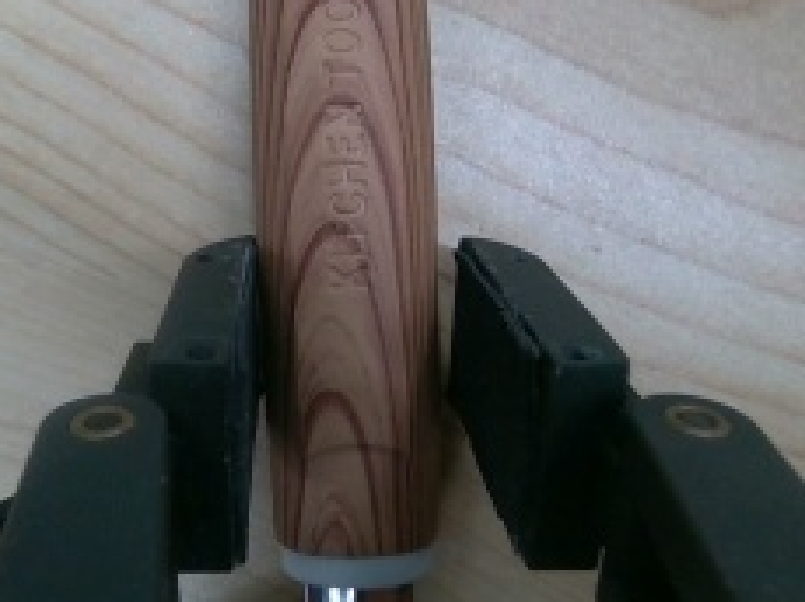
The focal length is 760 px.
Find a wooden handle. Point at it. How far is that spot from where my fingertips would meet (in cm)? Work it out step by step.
Where the fingertips would meet: at (373, 320), depth: about 11.2 cm
Wooden handle: at (344, 110), depth: about 8.4 cm
Ahead = object depth - fingertip depth = 8.4 - 11.2 = -2.8 cm
Right of the fingertips: about -0.5 cm
Down from the fingertips: about -2.5 cm
Distance = sqrt(ahead^2 + right^2 + down^2) = sqrt((-2.8)^2 + (-0.5)^2 + (-2.5)^2) = 3.8 cm
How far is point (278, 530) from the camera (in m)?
0.09
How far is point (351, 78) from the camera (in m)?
0.08
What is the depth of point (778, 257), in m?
0.11
